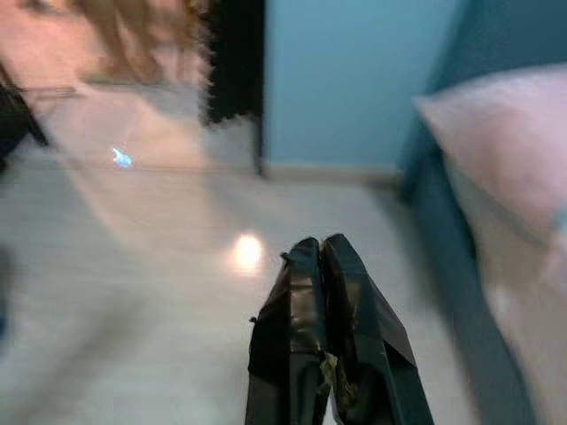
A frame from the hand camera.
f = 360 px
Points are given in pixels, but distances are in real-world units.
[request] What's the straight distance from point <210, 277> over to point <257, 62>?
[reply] 51.5 cm
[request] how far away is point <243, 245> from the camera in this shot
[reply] 92.0 cm
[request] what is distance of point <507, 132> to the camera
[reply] 48.6 cm
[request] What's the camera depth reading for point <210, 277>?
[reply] 86.0 cm
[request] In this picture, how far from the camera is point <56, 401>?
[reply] 75.3 cm
